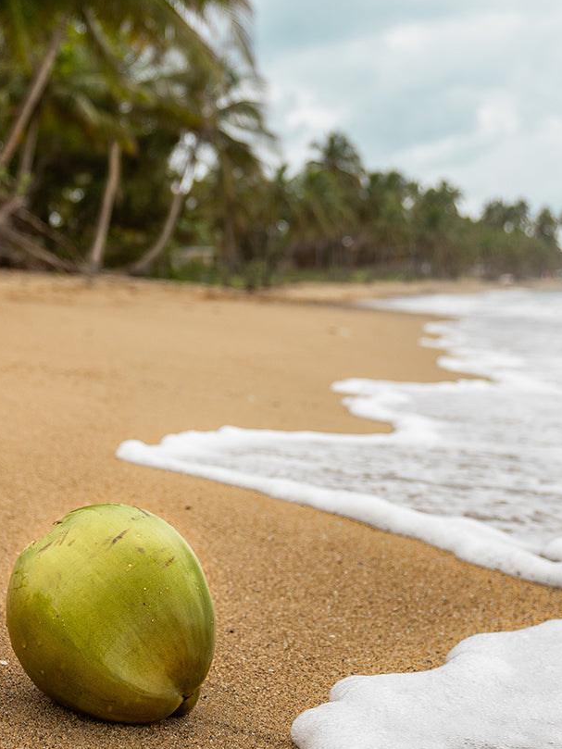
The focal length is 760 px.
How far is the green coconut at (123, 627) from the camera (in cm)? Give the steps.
Edges: (115, 503), (115, 721)
Real size ≈ 27.5 cm
Size in the image = 721 - 503 = 218 px
Distance from the camera = focal length × real size / size in the image = 760 × 27.5 / 218 = 95.9 cm
